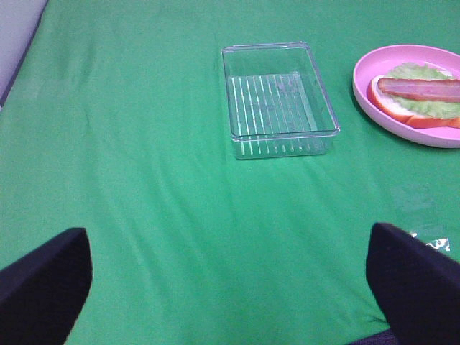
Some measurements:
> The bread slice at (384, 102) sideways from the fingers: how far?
Maybe 22.1 cm to the right.
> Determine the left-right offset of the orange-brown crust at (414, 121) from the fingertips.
Just about 25.4 cm to the right.
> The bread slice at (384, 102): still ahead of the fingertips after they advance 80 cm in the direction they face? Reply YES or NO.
NO.
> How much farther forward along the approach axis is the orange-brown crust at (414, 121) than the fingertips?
Around 36.0 cm to go.
